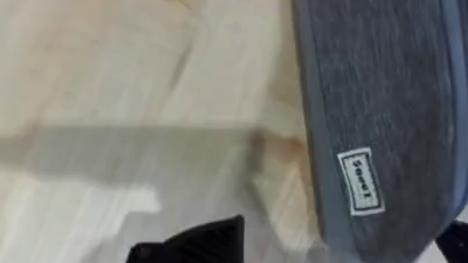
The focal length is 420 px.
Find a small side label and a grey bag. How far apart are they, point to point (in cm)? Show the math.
Small side label: pixel (357, 167), depth ~ 23.9 cm
Grey bag: pixel (418, 117), depth ~ 20.2 cm
Offset in the image plane ~ 2.9 cm
Depth offset = 23.9 - 20.2 = 3.7 cm
Total distance = sqrt(offset in the image plane**2 + depth offset**2) = sqrt(2.9**2 + 3.7**2) = 4.7 cm
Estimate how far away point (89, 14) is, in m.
0.24
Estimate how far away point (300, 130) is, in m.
0.27
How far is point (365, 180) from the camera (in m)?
0.24
